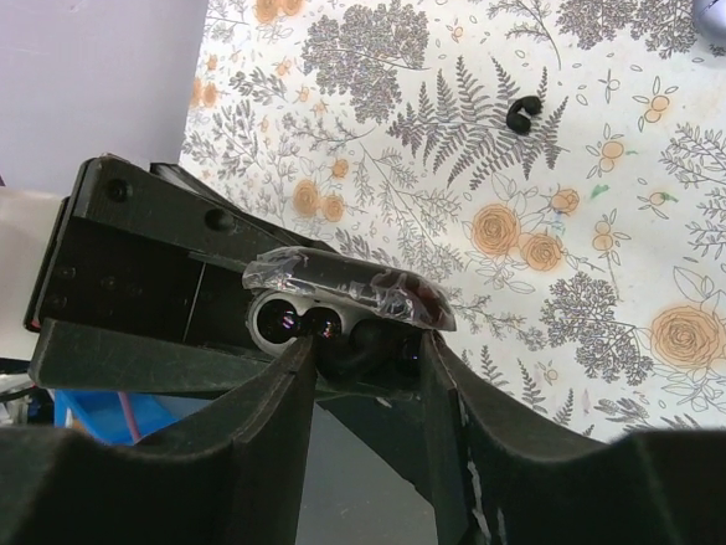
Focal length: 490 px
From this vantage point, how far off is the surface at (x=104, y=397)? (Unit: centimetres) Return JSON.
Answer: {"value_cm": 74.4}
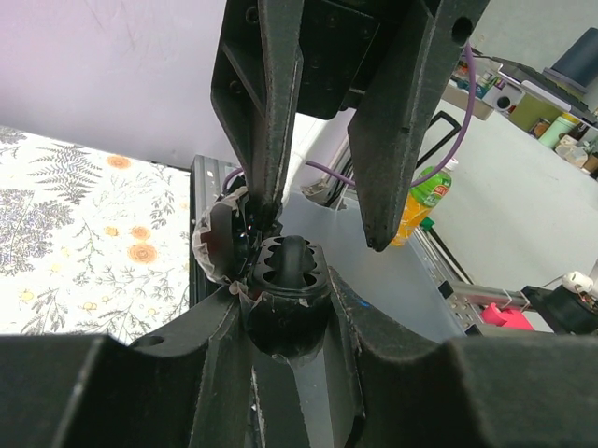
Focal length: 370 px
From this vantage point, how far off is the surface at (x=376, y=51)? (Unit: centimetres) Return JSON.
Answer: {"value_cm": 16.4}
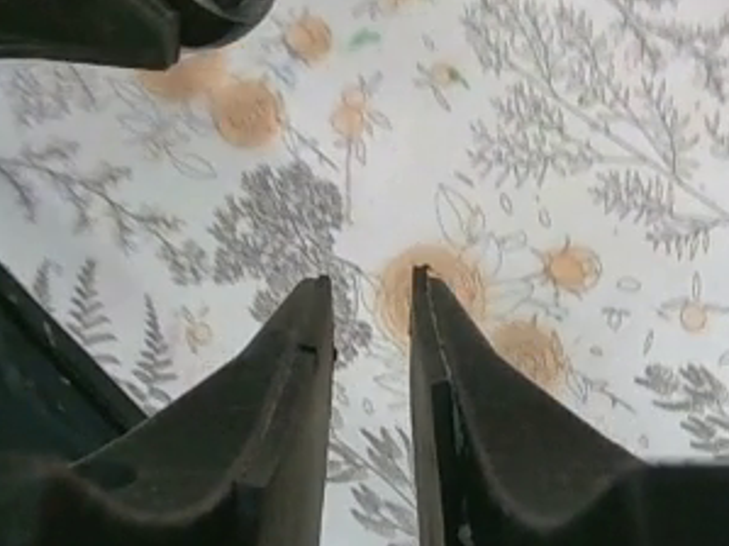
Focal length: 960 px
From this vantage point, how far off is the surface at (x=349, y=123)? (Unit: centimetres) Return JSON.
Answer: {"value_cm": 38.1}
